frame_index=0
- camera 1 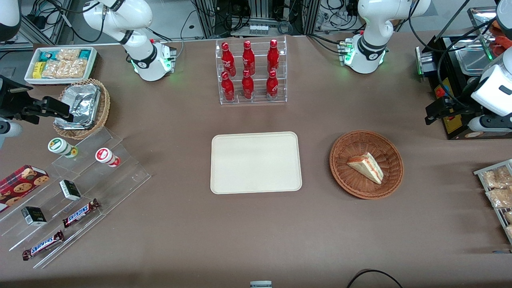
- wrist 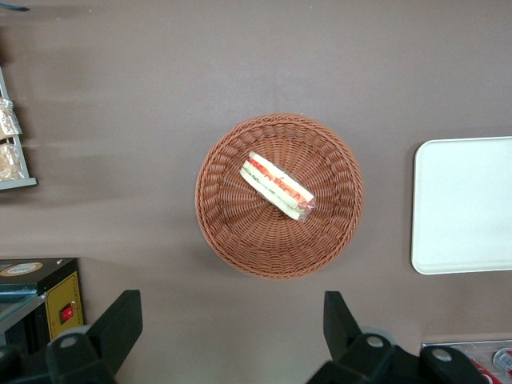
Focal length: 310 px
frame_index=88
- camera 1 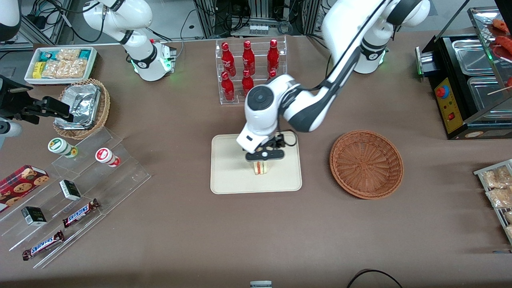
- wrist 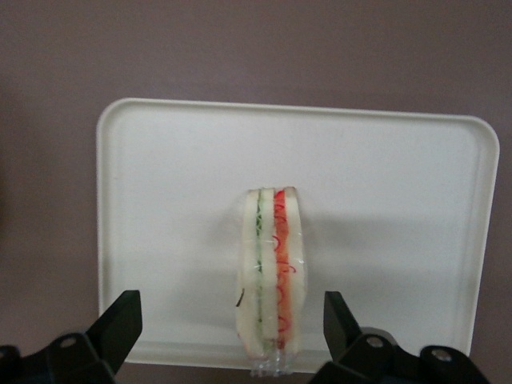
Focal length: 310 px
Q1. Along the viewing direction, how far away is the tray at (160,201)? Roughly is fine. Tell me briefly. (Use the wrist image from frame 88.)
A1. 31 cm.

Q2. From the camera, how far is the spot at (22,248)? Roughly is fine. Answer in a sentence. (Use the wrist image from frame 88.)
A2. I'd estimate 32 cm.

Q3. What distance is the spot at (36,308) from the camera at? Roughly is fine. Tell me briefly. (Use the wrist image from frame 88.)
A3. About 32 cm.

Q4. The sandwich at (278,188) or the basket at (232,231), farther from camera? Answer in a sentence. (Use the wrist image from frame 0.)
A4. The basket is further away.

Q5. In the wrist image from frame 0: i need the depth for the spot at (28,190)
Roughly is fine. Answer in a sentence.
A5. The spot at (28,190) sits about 58 cm away.

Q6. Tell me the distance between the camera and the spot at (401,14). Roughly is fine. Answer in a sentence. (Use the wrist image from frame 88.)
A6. It's about 29 cm away.

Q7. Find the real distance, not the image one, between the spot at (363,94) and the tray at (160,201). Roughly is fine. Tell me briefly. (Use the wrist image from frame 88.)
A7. Roughly 22 cm in a straight line.

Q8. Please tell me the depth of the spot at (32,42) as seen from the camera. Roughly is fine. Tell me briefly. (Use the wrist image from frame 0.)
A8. 54 cm.

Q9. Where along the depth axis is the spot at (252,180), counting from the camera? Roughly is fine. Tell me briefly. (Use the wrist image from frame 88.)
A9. Around 31 cm.

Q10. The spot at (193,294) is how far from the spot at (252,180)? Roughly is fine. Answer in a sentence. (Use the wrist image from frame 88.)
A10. That's roughly 13 cm.

